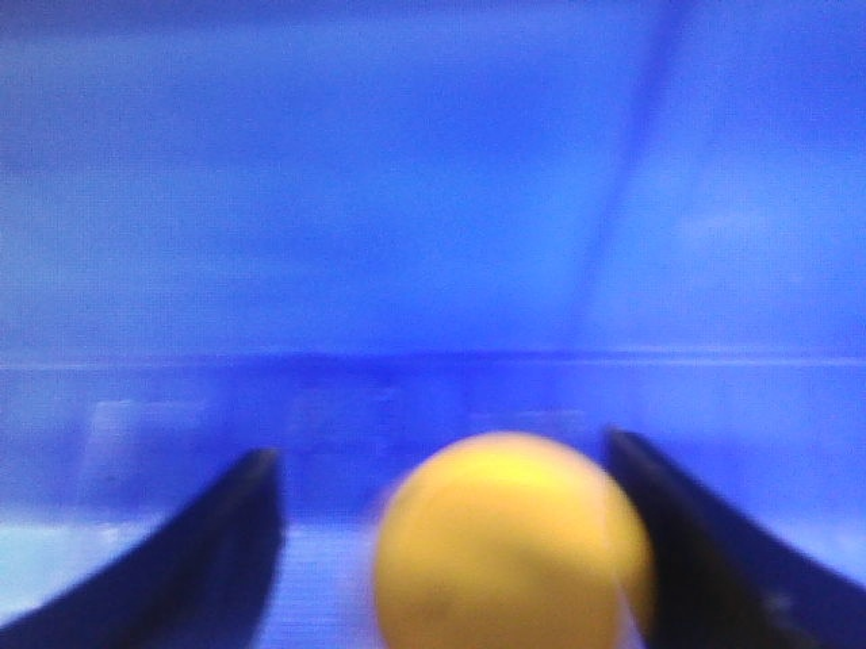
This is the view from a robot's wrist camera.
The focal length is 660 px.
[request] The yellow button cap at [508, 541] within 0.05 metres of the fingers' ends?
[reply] Yes
